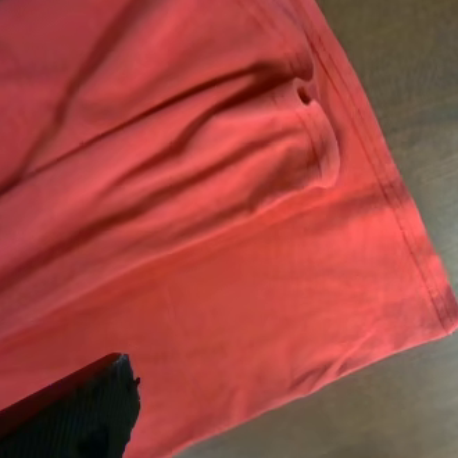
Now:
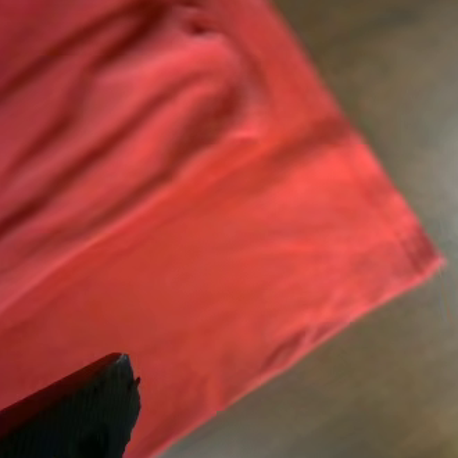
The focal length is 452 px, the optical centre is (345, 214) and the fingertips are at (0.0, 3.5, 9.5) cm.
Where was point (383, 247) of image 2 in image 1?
[416, 300]
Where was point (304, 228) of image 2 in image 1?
[352, 271]
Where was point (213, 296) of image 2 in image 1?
[260, 316]
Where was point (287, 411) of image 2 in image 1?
[301, 434]
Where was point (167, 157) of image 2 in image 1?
[252, 191]
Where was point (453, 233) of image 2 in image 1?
out of view
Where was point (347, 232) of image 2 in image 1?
[387, 281]
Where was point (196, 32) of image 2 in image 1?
[301, 98]
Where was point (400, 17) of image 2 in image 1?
out of view
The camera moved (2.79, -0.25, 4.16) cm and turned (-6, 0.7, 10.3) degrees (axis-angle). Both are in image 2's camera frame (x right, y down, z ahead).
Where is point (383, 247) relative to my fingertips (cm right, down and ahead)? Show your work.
Same point in image 1: (416, 300)
Lens distortion: small
Corrected for the turn = (416, 300) rotated by (6, -0.7, -10.3) degrees = (419, 239)
Parallax in x = 419 − 383 = 36 px
Pixels from centre = 419 − 345 = 74 px
Depth = (focal length × move right − pixels from centre × move ahead) / parallax = (452 × 2.79 − 74 × 4.16) / 36 = (1261.08 − 307.84) / 36 = 953.24 / 36 = 26.5 cm
Right of the camera = (x − centre x) × depth / focal length = (383 − 345) × 26.5 / 452 = 2.2 cm
Down from the camera = (y − centre y) × depth / focal length = (247 − 214) × 26.5 / 452 = 1.9 cm
From the fingertips = (right, down, depth) − fingertips = (2.2, 1.9, 26.5) − (0.0, 3.5, 9.5) = (2.2, -1.6, 17.0) cm
Would closing now pinch that exact spot? no
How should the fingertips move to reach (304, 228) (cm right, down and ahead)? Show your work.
Same point in image 1: (352, 271)
Lens distortion: small
Corrected for the turn = (352, 271) rotated by (6, -0.7, -10.3) degrees = (352, 222)
Parallax in x = 352 − 304 = 48 px
Pixels from centre = 352 − 345 = 7 px
Depth = (focal length × move right − pixels from centre × move ahead) / parallax = (452 × 2.79 − 7 × 4.16) / 48 = (1261.08 − 29.12) / 48 = 1231.96 / 48 = 25.7 cm
Right of the camera = (x − centre x) × depth / focal length = (304 − 345) × 25.7 / 452 = -2.3 cm
Down from the camera = (y − centre y) × depth / focal length = (228 − 214) × 25.7 / 452 = 0.8 cm
From the fingertips = (right, down, depth) − fingertips = (-2.3, 0.8, 25.7) − (0.0, 3.5, 9.5) = (-2.3, -2.7, 16.2) cm
Would closing now pinch that exact spot? no
